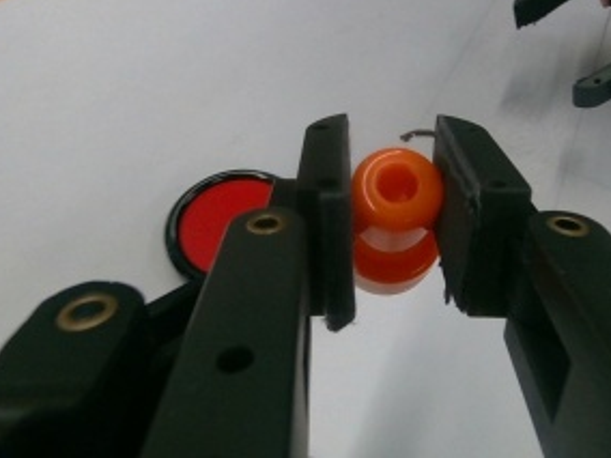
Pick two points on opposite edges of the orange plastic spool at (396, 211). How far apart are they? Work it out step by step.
Real size ≈ 3.4 cm
Edges: (396, 149), (396, 291)
Size in pixels = 291 − 149 = 142 px
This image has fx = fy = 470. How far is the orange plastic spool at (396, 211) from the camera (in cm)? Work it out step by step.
Distance = focal length × real size / size in pixels = 470 × 3.4 / 142 = 11.3 cm
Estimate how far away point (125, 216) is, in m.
0.229
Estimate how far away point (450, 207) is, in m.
0.097
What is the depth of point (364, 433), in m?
0.184
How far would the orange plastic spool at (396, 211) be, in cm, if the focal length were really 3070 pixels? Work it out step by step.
Distance = focal length × real size / size in pixels = 3070 × 3.4 / 142 = 73.5 cm
